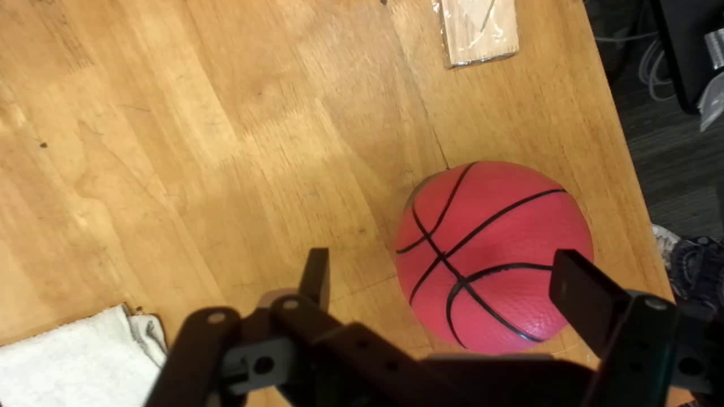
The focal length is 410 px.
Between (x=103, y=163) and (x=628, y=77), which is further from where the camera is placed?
(x=628, y=77)

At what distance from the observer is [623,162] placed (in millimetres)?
347

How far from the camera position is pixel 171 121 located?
13.41 inches

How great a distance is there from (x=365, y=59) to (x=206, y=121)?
13.9 centimetres

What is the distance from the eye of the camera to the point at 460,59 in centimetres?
31.8

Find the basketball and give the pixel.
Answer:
(491, 260)

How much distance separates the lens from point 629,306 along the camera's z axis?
11.7 centimetres

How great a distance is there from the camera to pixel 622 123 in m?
1.209

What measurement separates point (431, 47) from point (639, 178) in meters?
1.195

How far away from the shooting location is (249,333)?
0.364ft

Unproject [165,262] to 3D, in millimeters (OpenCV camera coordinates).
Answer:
(-175, 50, 366)

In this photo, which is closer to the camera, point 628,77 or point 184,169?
point 184,169

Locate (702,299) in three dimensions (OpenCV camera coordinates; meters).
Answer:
(1.059, 0.294, 1.298)

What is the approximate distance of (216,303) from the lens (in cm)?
37.4

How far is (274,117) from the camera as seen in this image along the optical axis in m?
0.340

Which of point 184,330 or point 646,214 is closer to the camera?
point 184,330

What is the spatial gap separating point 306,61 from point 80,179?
215 millimetres

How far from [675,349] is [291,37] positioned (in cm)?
31.4
